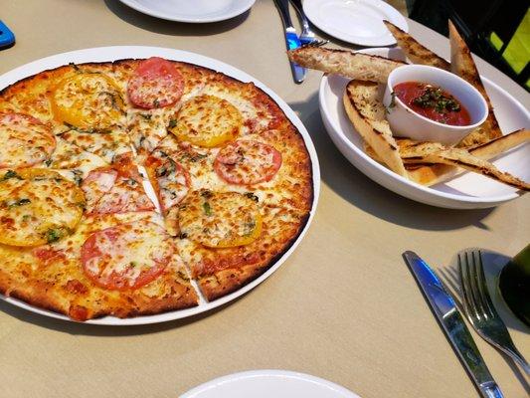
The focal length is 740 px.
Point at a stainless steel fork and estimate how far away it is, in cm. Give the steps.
Position in the image: (484, 307)
Endpoints: (458, 254), (526, 373)
Apparent span = sqrt((526 - 458)^2 + (373 - 254)^2) = 137 px
Physical span: about 11.3 cm
Depth = focal length * physical span / apparent span = 740 * 11.3 / 137 = 61.0 cm
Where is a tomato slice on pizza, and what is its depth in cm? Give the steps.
Position in the image: (126, 255)
Endpoints: (83, 265), (172, 245)
Apparent span = sqrt((172 - 83)^2 + (265 - 245)^2) = 91 px
Physical span: about 7.0 cm
Depth = focal length * physical span / apparent span = 740 * 7.0 / 91 = 56.9 cm
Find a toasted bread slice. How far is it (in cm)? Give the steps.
Position in the image: (456, 159)
Endpoints: (375, 159), (528, 139)
Apparent span = sqrt((528 - 375)^2 + (159 - 139)^2) = 154 px
Physical span: about 13.9 cm
Depth = focal length * physical span / apparent span = 740 * 13.9 / 154 = 66.8 cm
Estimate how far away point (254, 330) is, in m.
0.576
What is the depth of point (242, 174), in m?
0.646
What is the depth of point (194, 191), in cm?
63.6
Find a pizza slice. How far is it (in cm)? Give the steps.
Position in the image: (233, 238)
Endpoints: (178, 249), (304, 223)
Apparent span = sqrt((304 - 178)^2 + (249 - 223)^2) = 129 px
Physical span: about 10.4 cm
Depth = focal length * physical span / apparent span = 740 * 10.4 / 129 = 59.7 cm
